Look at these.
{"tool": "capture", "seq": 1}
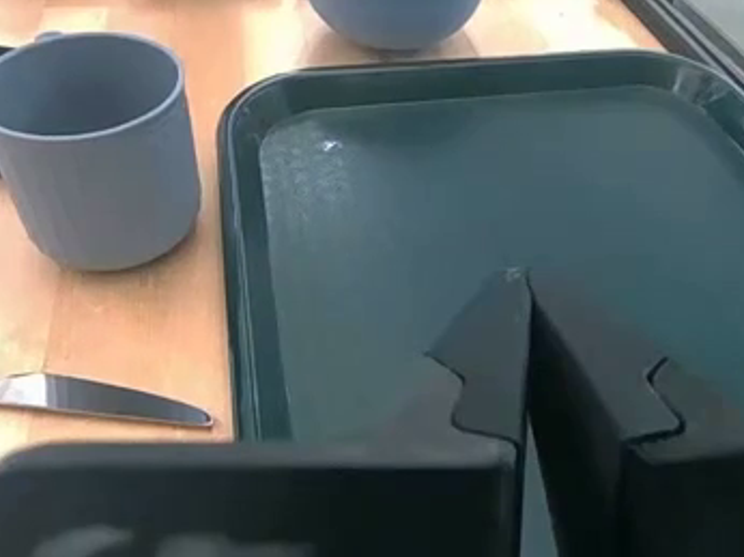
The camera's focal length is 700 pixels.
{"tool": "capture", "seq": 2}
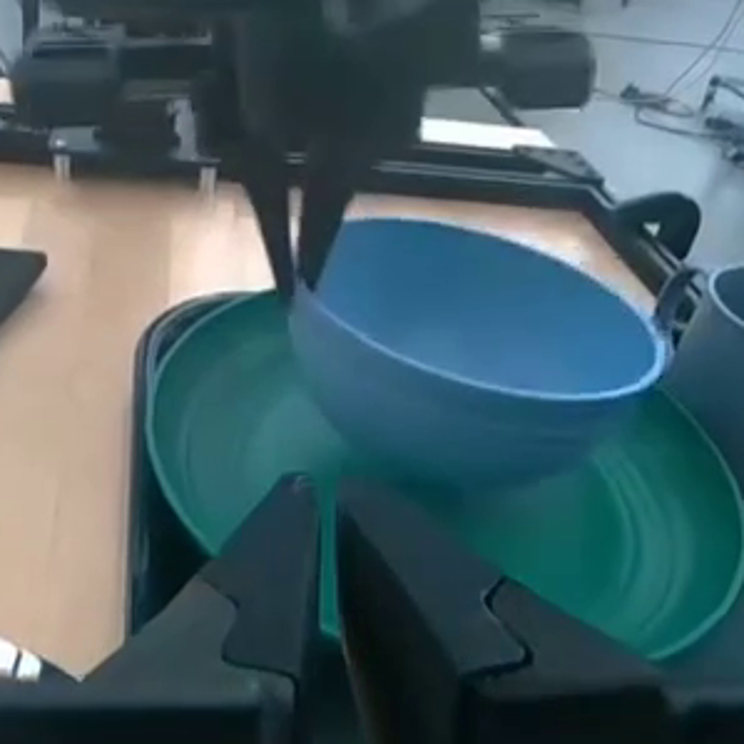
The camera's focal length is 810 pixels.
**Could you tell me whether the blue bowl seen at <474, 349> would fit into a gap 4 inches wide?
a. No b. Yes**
a

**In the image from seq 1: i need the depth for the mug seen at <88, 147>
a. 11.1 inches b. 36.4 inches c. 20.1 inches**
a

